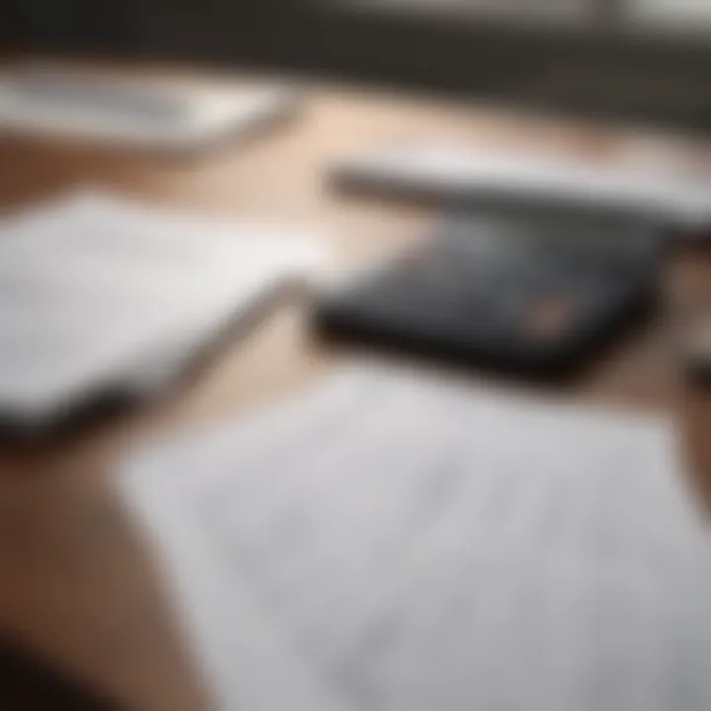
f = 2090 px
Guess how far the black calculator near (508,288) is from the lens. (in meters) 0.961 m
